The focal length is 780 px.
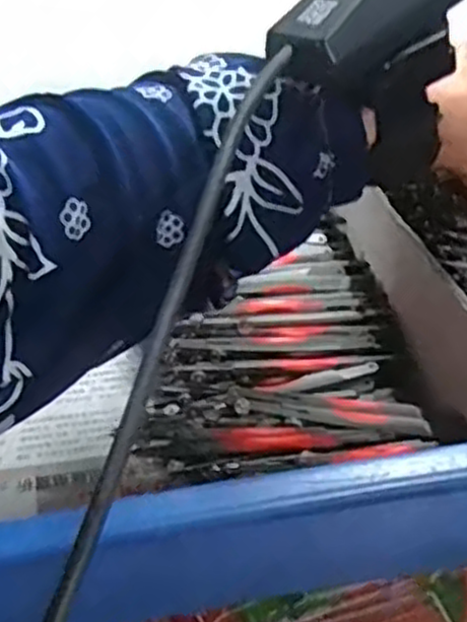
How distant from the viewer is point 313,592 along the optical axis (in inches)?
11.84

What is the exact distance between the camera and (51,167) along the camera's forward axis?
230 millimetres

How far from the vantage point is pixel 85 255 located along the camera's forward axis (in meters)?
0.241

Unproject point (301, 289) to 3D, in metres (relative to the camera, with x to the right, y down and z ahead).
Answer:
(0.033, -0.010, 0.387)

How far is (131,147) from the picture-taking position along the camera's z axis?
24.5cm

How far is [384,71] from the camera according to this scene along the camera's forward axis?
10.08 inches

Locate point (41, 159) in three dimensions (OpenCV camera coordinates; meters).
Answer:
(-0.058, -0.045, 0.231)

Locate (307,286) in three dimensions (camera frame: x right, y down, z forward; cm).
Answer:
(3.6, -1.2, 38.9)

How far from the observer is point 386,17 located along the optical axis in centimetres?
24.6

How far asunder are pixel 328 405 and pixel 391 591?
0.257ft

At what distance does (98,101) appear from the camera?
0.820ft

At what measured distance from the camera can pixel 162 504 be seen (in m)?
0.246

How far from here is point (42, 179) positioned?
22.9cm

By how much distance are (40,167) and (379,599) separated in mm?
203
